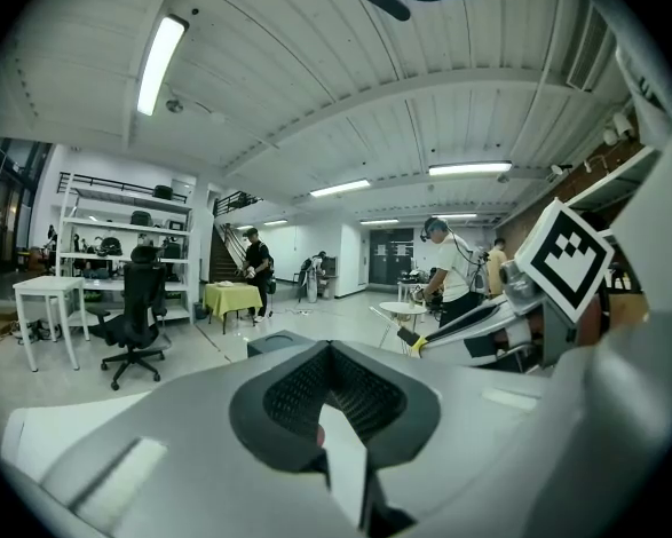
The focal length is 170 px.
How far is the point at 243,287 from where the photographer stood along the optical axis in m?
2.336

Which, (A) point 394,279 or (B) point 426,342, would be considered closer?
(B) point 426,342

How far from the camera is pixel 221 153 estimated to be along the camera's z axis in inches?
89.66

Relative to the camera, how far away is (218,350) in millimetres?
1681

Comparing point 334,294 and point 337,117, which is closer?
point 337,117

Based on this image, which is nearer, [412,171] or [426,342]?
[426,342]

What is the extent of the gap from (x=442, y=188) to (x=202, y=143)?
4.756 meters

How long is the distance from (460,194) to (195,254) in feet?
18.735

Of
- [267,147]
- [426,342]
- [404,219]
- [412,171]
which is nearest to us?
[426,342]

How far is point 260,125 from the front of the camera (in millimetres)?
1755

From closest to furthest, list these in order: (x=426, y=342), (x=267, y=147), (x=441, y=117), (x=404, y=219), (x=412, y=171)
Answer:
(x=426, y=342), (x=441, y=117), (x=267, y=147), (x=412, y=171), (x=404, y=219)

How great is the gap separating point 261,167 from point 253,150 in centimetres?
64.2

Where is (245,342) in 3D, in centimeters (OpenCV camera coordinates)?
(-116.6, 97.5, 200.5)

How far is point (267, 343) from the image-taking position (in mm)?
448

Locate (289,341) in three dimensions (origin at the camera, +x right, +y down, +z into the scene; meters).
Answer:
(-0.137, 0.215, 0.479)

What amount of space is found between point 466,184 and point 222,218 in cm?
776.5

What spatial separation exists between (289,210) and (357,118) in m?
3.927

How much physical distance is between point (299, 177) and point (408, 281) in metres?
3.106

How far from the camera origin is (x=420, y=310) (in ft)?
5.631

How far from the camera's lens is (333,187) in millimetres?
2884

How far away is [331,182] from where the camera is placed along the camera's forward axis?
11.635 feet

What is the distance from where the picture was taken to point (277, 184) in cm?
364.4

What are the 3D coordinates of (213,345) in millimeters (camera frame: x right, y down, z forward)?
(-1495, 959, 1768)
